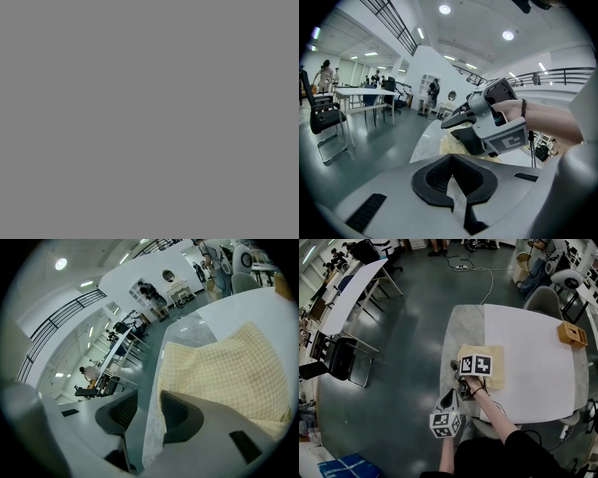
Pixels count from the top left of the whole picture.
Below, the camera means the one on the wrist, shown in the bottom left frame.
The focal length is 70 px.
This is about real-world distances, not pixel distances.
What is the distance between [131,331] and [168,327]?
8.133 feet

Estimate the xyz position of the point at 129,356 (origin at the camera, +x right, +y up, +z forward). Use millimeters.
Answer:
(-764, 21, 2660)

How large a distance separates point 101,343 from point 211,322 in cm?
686.6

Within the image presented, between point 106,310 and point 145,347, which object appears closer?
point 145,347

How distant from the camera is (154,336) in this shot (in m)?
2.250

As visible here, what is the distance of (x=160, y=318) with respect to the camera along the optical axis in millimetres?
2836

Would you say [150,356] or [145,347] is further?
[145,347]

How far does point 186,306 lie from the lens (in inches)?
79.42

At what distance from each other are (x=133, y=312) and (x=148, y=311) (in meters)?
0.858

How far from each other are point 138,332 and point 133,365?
123.5 centimetres

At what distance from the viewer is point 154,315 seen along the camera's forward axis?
3014 millimetres

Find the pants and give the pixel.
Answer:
[233, 374]

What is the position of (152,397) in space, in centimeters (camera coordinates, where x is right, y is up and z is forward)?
(1.1, -13.2, 21.0)

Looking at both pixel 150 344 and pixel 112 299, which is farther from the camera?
pixel 112 299

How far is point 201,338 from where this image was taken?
20.4cm

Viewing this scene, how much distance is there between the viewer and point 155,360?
1.522m

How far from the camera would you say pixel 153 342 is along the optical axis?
2065 millimetres

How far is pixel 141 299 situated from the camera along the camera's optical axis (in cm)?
282.7
